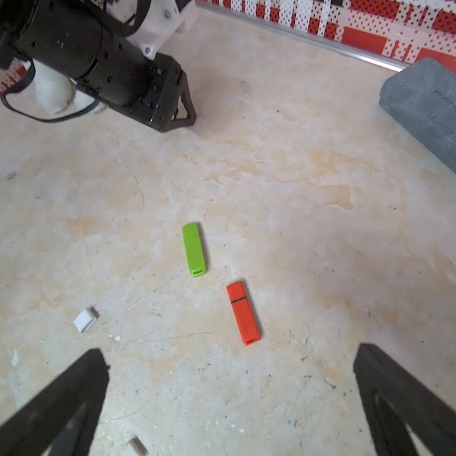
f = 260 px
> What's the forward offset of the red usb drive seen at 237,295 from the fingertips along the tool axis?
Approx. 141 mm.
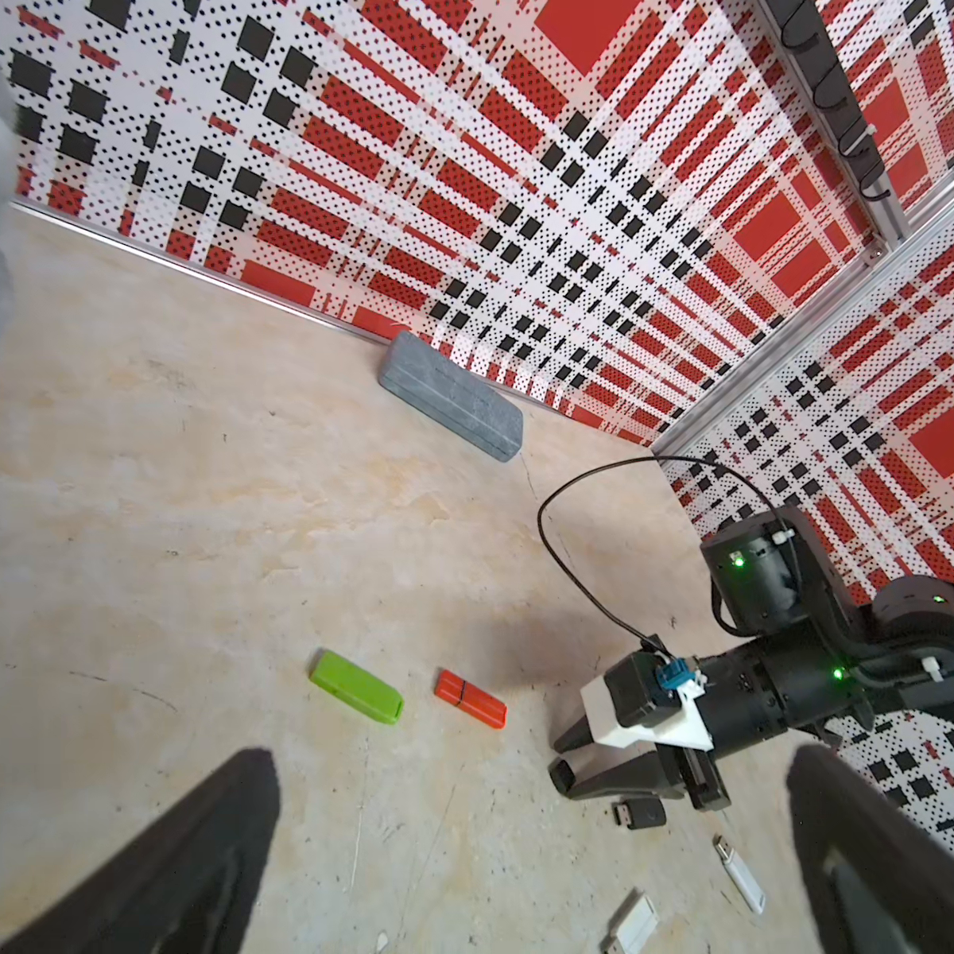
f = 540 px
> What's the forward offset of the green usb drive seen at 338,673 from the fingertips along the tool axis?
Approx. 173 mm.
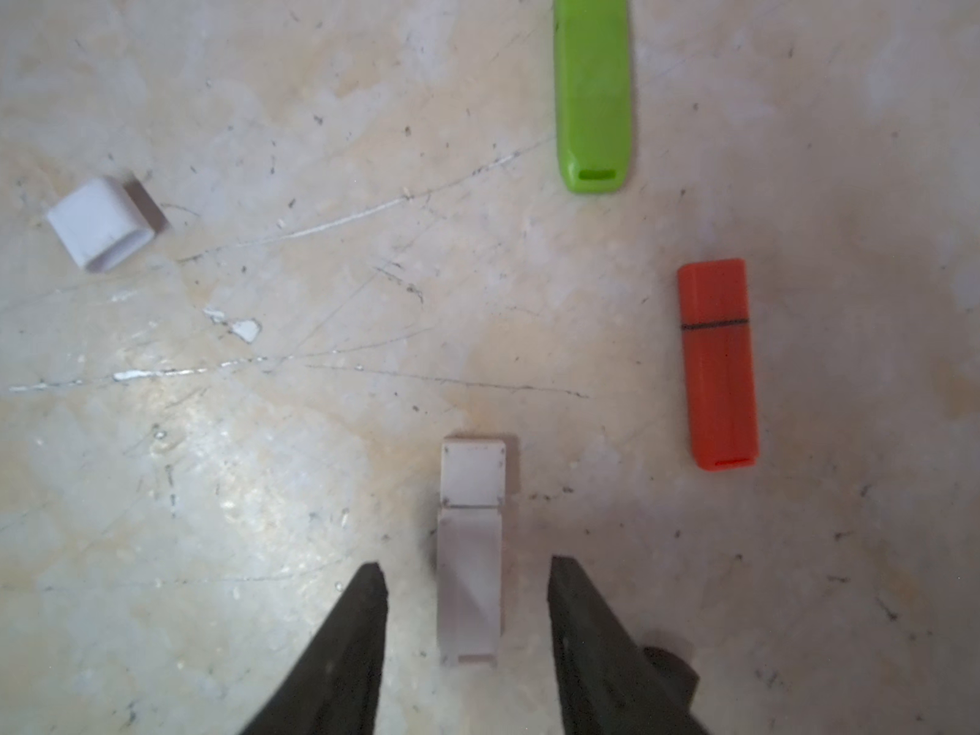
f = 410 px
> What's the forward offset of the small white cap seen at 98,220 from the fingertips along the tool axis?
Approx. 46 mm.
